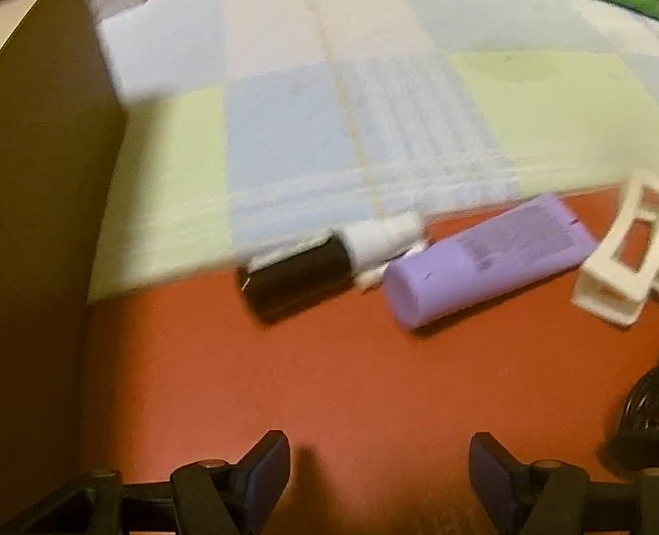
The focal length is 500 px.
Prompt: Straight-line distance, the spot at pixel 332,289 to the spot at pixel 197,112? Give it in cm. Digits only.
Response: 15.3

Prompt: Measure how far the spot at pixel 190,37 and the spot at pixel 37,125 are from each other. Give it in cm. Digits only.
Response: 20.1

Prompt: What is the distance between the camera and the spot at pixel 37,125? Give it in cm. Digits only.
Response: 17.9

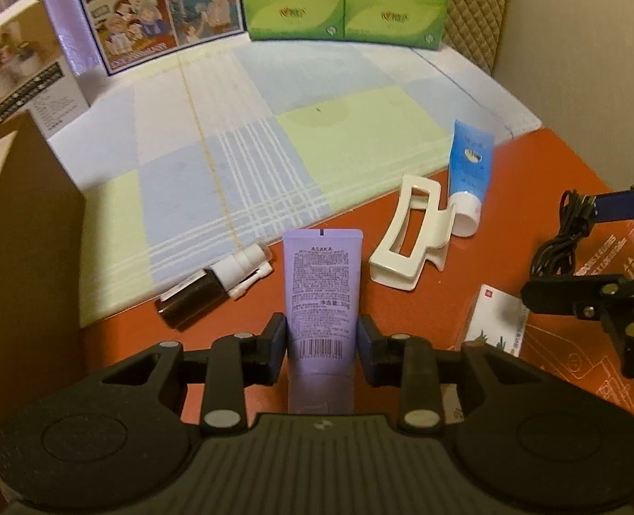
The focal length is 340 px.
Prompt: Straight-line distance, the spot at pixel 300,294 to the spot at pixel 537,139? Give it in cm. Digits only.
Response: 33.5

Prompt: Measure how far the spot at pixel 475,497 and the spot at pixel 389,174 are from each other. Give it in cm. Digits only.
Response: 27.0

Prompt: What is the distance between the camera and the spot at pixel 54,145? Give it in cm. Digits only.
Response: 32.3

